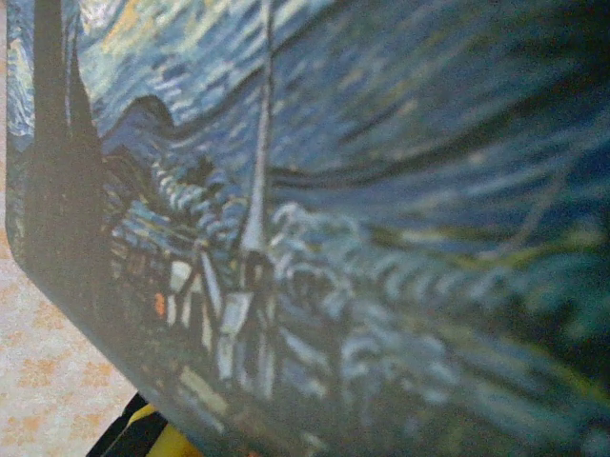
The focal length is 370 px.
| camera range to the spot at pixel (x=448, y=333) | 0.036 meters |
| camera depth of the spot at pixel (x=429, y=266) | 0.037 meters |
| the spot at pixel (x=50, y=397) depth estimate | 0.588 meters |
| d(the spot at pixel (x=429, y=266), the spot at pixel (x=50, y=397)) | 0.746 meters |
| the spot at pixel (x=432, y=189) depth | 0.037 meters |
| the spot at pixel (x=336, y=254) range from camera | 0.042 meters |
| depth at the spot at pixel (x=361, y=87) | 0.041 meters |
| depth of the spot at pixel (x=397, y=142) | 0.039 meters |
